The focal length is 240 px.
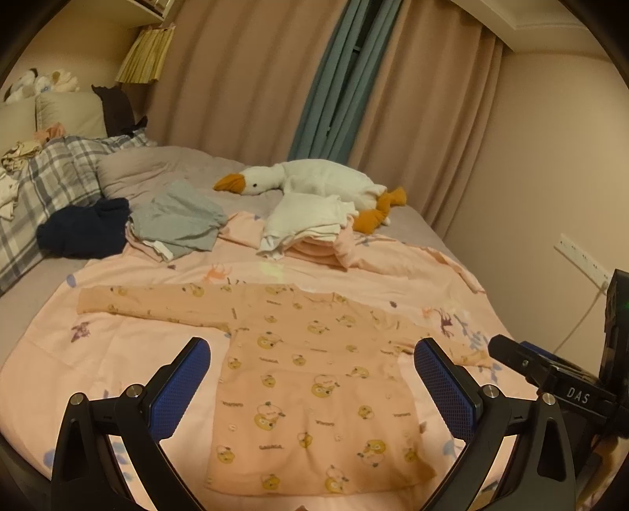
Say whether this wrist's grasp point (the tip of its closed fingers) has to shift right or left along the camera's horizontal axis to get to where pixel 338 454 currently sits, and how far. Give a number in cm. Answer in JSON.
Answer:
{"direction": "right", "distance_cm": 3.6}

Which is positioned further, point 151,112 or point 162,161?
point 151,112

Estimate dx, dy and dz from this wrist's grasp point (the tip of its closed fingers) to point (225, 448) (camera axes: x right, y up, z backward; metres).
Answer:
(-0.119, -0.206, -0.119)

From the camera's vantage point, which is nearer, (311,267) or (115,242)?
(115,242)

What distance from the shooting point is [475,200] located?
144.8 cm

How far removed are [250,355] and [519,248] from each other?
4.946 feet

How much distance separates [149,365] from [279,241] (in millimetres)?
477

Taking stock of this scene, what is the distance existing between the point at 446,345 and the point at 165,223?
2.785ft

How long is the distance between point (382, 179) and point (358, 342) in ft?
4.15

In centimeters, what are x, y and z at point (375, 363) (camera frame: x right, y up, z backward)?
(12.8, -19.3, -47.2)

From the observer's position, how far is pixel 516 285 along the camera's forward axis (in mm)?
1054

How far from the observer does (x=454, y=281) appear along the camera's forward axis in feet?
2.84

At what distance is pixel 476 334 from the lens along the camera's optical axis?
0.66 m

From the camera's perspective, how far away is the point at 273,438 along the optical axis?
0.936 ft

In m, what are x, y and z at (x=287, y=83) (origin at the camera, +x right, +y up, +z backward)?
(-0.153, 1.094, -1.120)

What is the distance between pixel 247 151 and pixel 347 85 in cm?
73.4

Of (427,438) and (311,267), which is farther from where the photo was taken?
(311,267)

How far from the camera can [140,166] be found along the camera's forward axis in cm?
69.6

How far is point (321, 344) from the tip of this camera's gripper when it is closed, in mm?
370

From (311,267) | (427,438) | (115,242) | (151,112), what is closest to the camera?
(427,438)

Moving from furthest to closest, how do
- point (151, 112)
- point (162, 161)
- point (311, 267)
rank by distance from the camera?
point (151, 112)
point (162, 161)
point (311, 267)

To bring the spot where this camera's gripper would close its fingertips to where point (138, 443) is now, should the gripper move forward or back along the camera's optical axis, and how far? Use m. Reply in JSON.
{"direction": "back", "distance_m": 0.090}

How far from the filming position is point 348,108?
3.927 feet

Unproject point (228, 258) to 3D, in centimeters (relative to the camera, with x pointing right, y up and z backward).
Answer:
(-23.3, 3.2, -64.5)

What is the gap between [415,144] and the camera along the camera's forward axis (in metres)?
1.34

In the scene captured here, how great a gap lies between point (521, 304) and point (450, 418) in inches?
57.52

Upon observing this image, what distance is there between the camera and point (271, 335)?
464 millimetres
